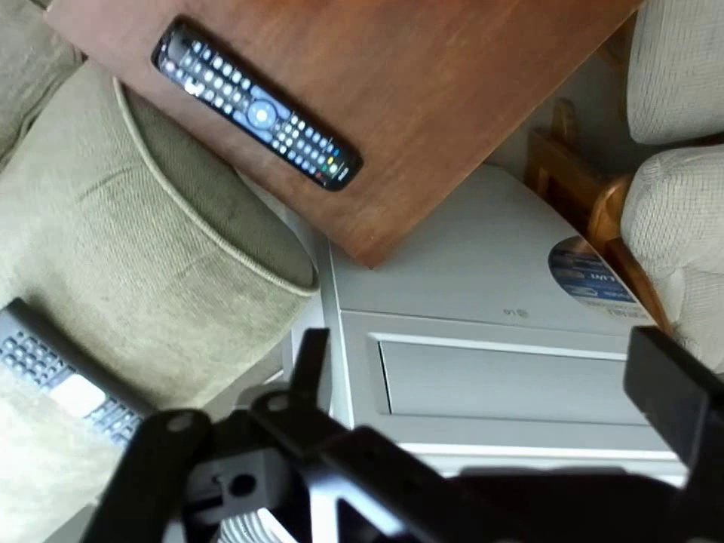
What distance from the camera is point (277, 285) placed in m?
0.513

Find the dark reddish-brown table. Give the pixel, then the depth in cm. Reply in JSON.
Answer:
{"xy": [435, 98], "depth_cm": 55.3}

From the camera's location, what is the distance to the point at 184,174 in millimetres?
493

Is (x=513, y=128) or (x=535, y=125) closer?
(x=513, y=128)

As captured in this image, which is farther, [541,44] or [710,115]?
[710,115]

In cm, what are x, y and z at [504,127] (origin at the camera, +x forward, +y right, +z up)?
(57.5, 14.9, 15.1)

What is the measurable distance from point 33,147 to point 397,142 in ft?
1.142

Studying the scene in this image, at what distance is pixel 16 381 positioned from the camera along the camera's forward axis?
0.508 m

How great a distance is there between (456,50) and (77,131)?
14.20 inches

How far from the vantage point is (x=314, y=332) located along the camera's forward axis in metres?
0.151

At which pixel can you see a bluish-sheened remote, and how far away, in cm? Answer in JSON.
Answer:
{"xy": [257, 105], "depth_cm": 50.7}

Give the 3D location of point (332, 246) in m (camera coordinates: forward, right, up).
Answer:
(0.669, -0.035, 0.030)

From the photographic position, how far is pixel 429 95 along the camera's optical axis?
551 millimetres

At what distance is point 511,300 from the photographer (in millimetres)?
671

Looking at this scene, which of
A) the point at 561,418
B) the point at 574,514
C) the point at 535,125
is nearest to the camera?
the point at 574,514

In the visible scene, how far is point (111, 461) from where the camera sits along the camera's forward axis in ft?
1.935

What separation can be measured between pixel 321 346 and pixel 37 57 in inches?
24.71

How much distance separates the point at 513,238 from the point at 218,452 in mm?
757

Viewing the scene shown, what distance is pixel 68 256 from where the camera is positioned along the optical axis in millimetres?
477
